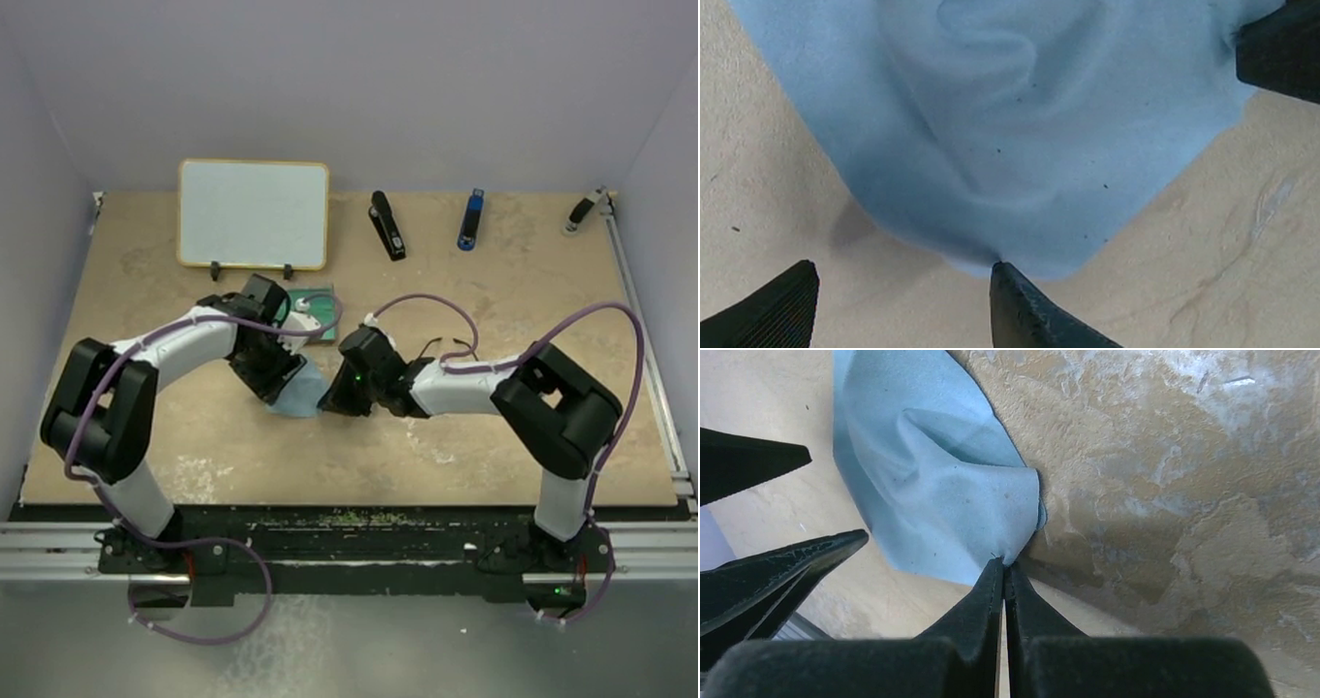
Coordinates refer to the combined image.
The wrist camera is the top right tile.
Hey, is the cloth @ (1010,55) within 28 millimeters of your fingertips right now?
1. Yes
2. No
2.
